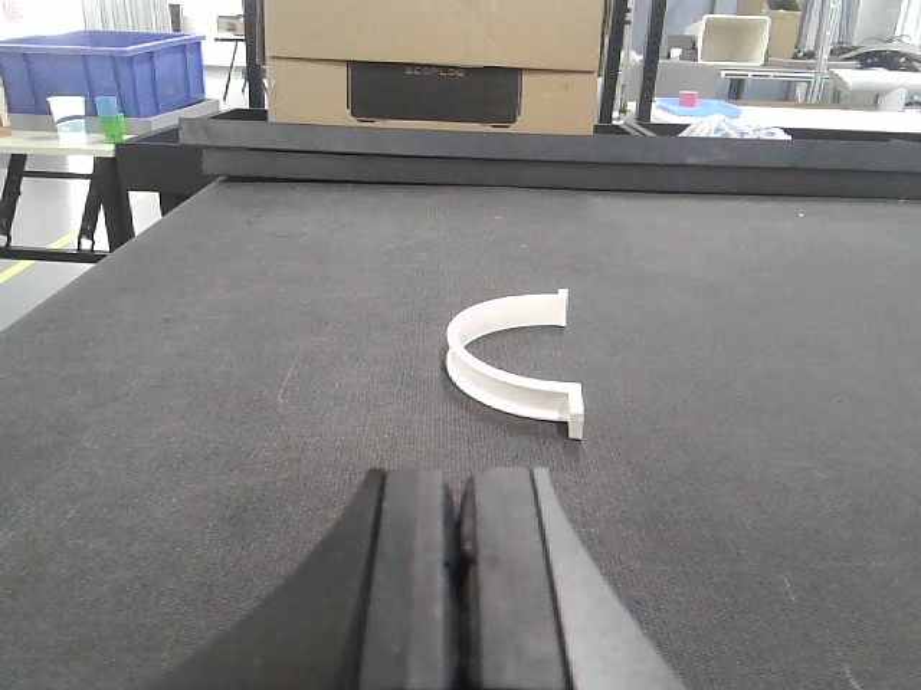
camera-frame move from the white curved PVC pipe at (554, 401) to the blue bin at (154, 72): 27.8 inches to the left, 23.3 inches up and 44.9 inches forward
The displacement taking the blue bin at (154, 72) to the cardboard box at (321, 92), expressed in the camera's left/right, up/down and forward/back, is 18.2 inches to the right, 8.6 inches down and 22.2 inches back.
